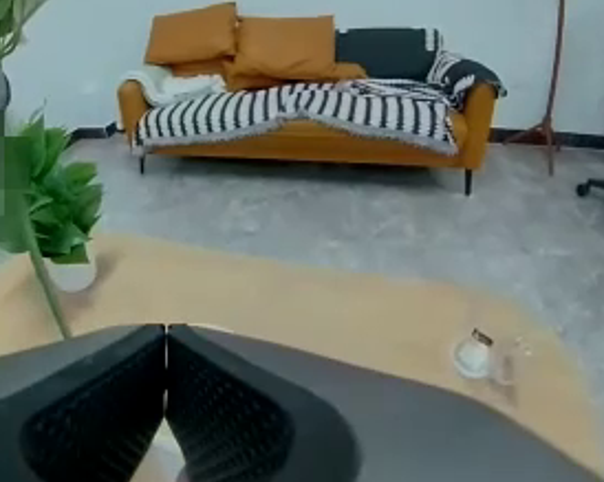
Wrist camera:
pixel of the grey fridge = Not in the image.
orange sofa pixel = (305, 144)
